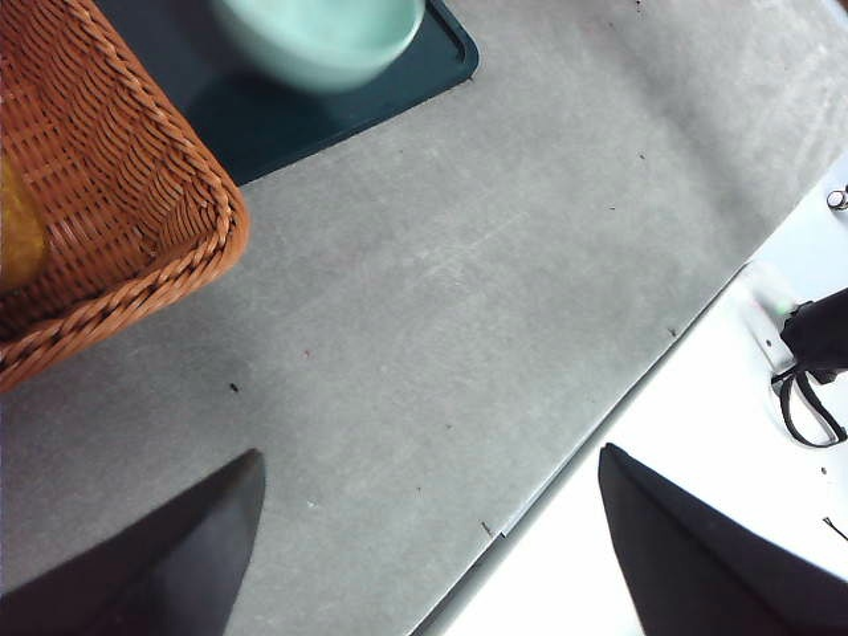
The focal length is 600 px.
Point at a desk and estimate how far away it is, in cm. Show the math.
Location: (437, 304)
Opposite edges: (301, 162), (567, 460)
Apparent size = √((567 − 301)² + (460 − 162)²) = 399 px
Real size ≈ 24.9 cm
Distance = focal length × real size / apparent size = 600 × 24.9 / 399 = 37.4 cm
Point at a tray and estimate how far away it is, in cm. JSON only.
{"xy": [264, 121], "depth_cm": 36.9}
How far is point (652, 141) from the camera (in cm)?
53.2
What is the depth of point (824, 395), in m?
0.495
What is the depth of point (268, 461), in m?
0.304
